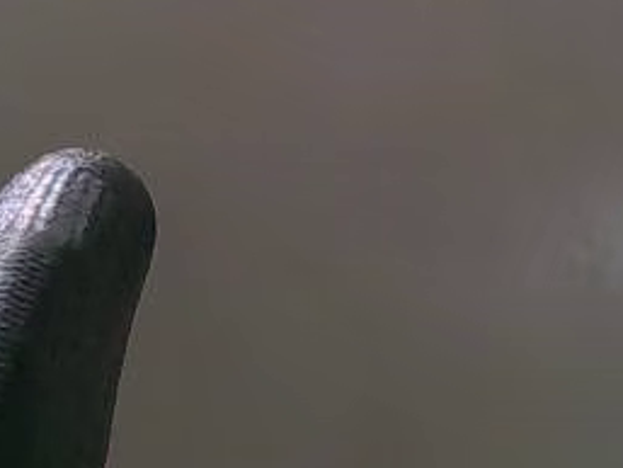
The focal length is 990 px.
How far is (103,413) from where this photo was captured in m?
0.09

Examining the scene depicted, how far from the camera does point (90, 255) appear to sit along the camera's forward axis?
0.268 ft

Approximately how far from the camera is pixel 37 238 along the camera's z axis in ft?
0.26

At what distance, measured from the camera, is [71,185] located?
0.297 ft

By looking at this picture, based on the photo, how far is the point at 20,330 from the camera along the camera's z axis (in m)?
0.07

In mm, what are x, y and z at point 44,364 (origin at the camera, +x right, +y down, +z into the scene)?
(-18, 8, 68)

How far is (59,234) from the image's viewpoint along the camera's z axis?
0.08m

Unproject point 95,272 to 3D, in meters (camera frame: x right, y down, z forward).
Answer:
(-0.017, 0.003, 0.081)

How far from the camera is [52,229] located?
0.08 meters

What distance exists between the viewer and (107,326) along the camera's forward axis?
83mm

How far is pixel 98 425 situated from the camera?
0.270 feet
